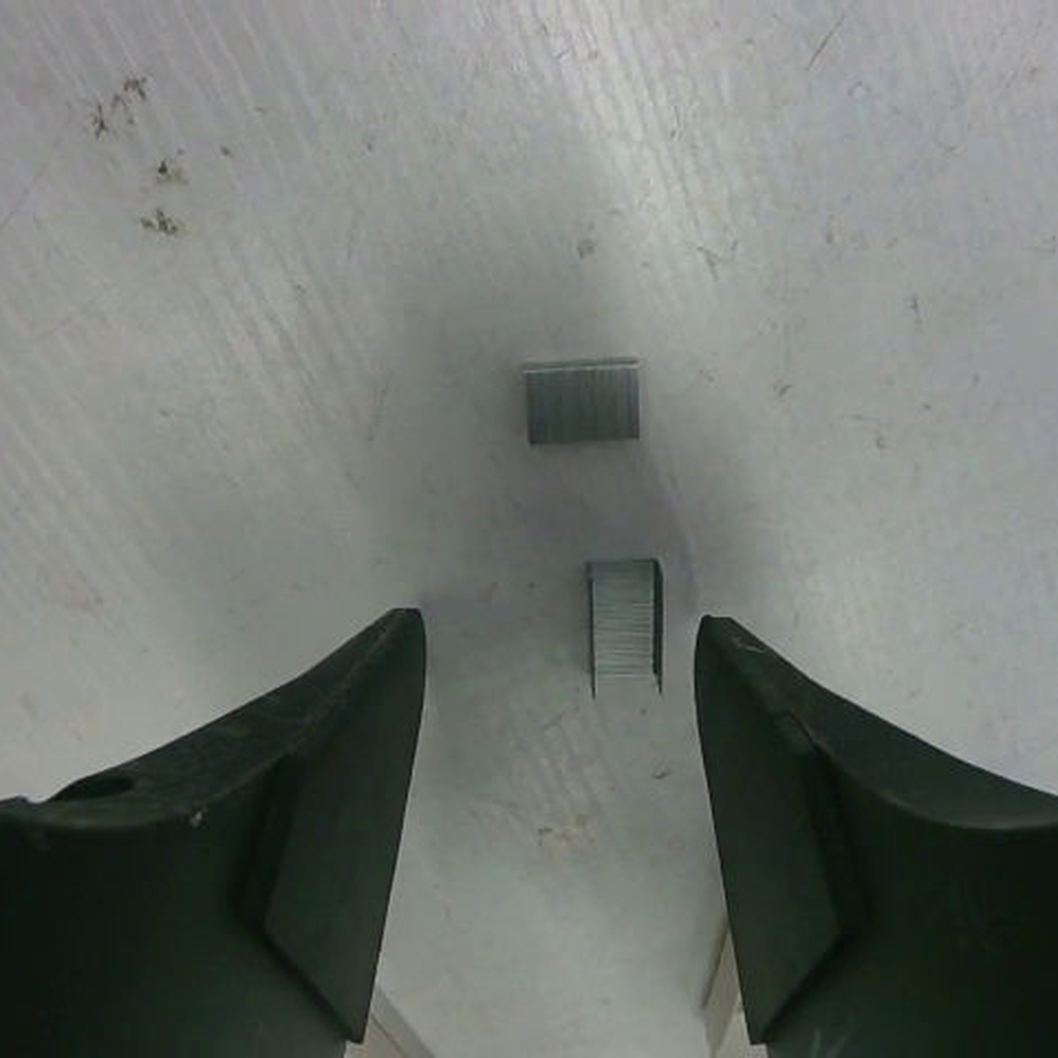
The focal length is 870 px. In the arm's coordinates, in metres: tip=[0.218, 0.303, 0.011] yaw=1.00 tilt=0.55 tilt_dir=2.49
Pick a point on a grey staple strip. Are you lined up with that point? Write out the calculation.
Grey staple strip: at (576, 397)
Going straight down, the gripper lands at: (556, 615)
Error right in the image: about 0.003 m
Error up in the image: about 0.039 m
Image right, in the arm's axes = (cos(yaw), sin(yaw)) = (cos(1.00), sin(1.00)) = (0.540, 0.841)
Image up, in the arm's axes = (-sin(yaw), cos(yaw)) = (-0.841, 0.540)
Move = error right * image right + error up * image up = 0.003 * (0.540, 0.841) + 0.039 * (-0.841, 0.540) = (-0.031, 0.024) m
New position = tip + move = (0.218, 0.303) + (-0.031, 0.024) = (0.187, 0.327) m
Distance to move = sqrt((-0.031)^2 + 0.024^2) = 0.039 m
Lined up (within 0.02 m)? 0.039 >= 0.02, so no
